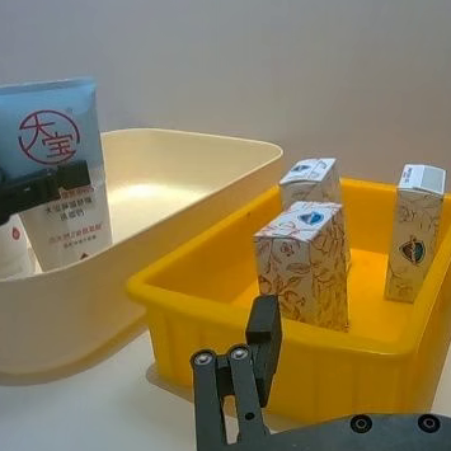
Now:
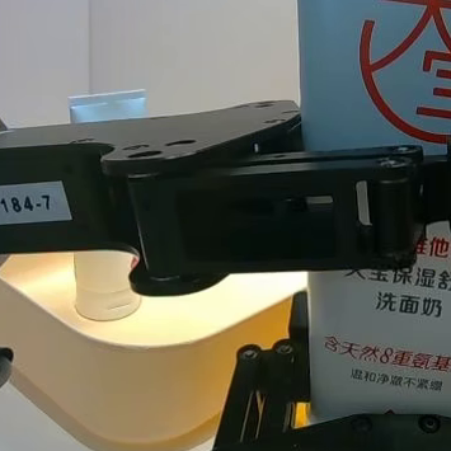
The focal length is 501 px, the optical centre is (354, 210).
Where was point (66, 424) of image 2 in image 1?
out of view
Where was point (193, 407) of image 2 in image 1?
[88, 329]
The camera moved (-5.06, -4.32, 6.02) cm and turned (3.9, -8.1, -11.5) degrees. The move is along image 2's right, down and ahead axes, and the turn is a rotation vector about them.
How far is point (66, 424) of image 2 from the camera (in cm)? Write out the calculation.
Same point in image 1: out of view, so can't triangulate
Estimated depth ≈ 29.3 cm
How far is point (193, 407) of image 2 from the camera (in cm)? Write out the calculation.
Same point in image 1: (88, 329)
Lens distortion: small
Corrected for the turn = (88, 329) rotated by (-3.9, 8.1, 11.5) degrees = (149, 310)
Shift in y = 310 - 407 = -97 px
Pixels from centre = 310 - 210 = 100 px
Depth = (focal length * move down - pixels from centre * move ahead) / shift = (501 * (-4.32) - 100 * 6.02) / (-97) = (-2164.32 - 602) / (-97) = -2766.32 / (-97) = 28.5 cm
